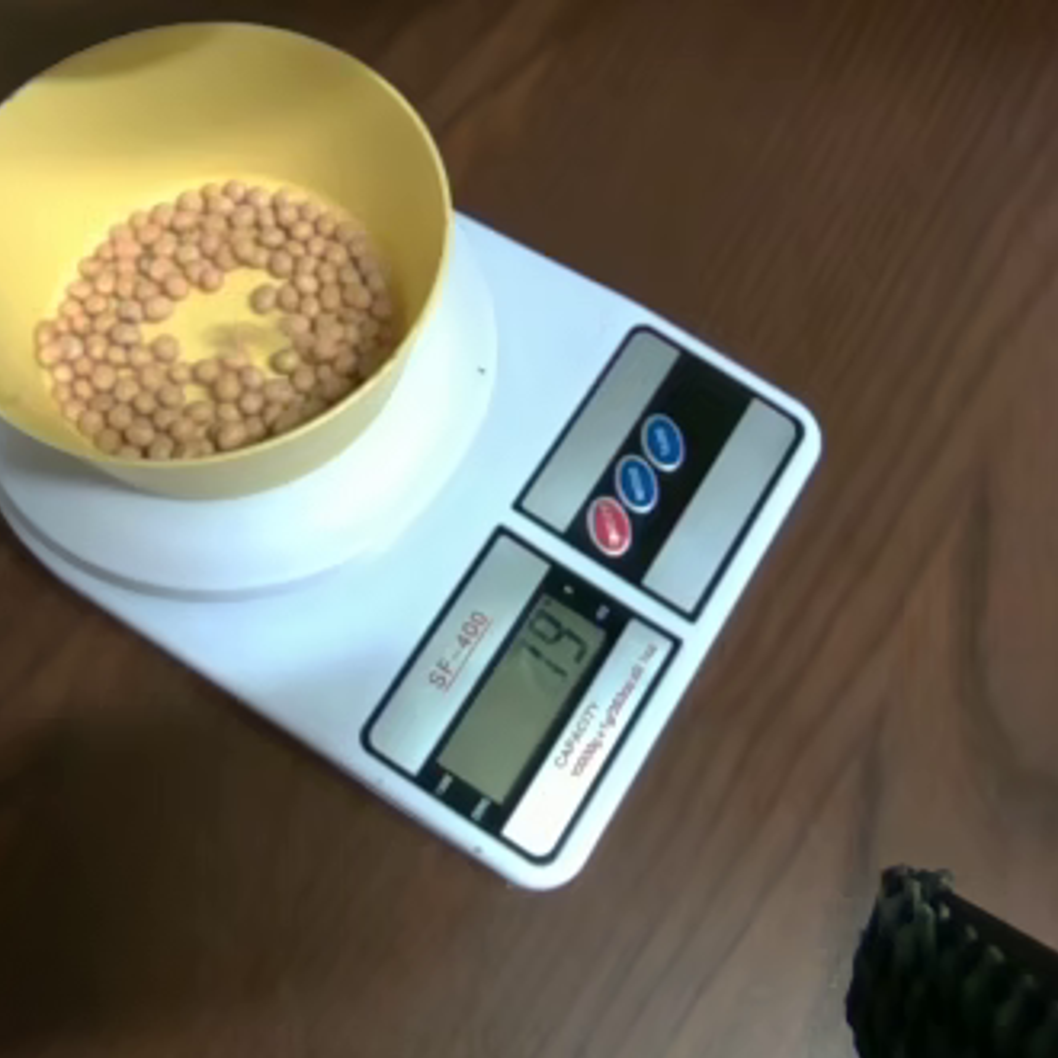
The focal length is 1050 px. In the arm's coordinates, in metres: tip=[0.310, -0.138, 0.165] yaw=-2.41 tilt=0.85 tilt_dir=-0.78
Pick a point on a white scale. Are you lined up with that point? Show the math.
White scale: pixel (450, 604)
Going straight down, the gripper lands at: (436, 981)
Error right in the image ≈ 0.004 m
Error up in the image ≈ 0.089 m
Image right, in the arm's axes = (cos(yaw), sin(yaw)) = (cos(-2.41), sin(-2.41)) = (-0.744, -0.668)
Image up, in the arm's axes = (-sin(yaw), cos(yaw)) = (0.668, -0.744)
Move = error right × image right + error up × image up = 0.004 × (-0.744, -0.668) + 0.089 × (0.668, -0.744) = (0.056, -0.069) m
New position = tip + move = (0.310, -0.138) + (0.056, -0.069) = (0.366, -0.207) m
Distance to move = √(0.056² + (-0.069)²) = 0.089 m
Lined up (within 0.02 m)? 0.089 ≥ 0.02, so no
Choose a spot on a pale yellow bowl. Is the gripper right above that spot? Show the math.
Pale yellow bowl: pixel (187, 107)
Going straight down, the gripper lands at: (436, 981)
Error right in the image ≈ -0.062 m
Error up in the image ≈ 0.208 m
Image right, in the arm's axes = (cos(yaw), sin(yaw)) = (cos(-2.41), sin(-2.41)) = (-0.744, -0.668)
Image up, in the arm's axes = (-sin(yaw), cos(yaw)) = (0.668, -0.744)
Move = error right × image right + error up × image up = -0.062 × (-0.744, -0.668) + 0.208 × (0.668, -0.744) = (0.185, -0.113) m
New position = tip + move = (0.310, -0.138) + (0.185, -0.113) = (0.495, -0.251) m
Distance to move = √(0.185² + (-0.113)²) = 0.217 m
Lined up (within 0.02 m)? 0.217 ≥ 0.02, so no
